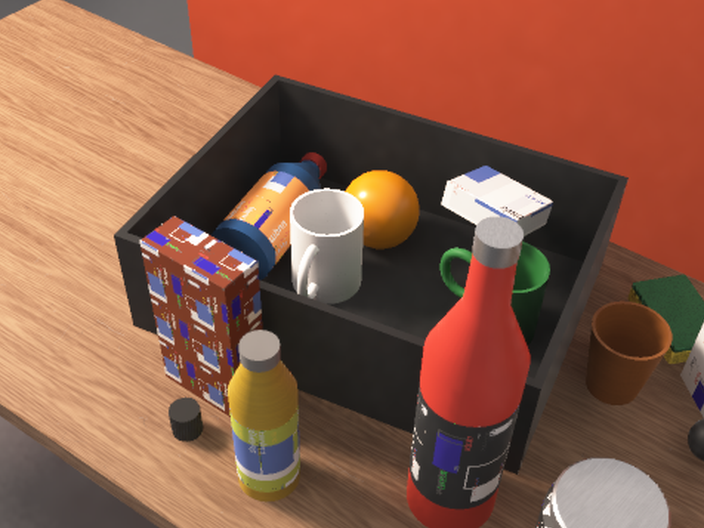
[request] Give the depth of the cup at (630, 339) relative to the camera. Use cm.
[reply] 84.8
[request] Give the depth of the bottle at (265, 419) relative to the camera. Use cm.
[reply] 67.9
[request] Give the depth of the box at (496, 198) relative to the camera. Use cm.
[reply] 87.7
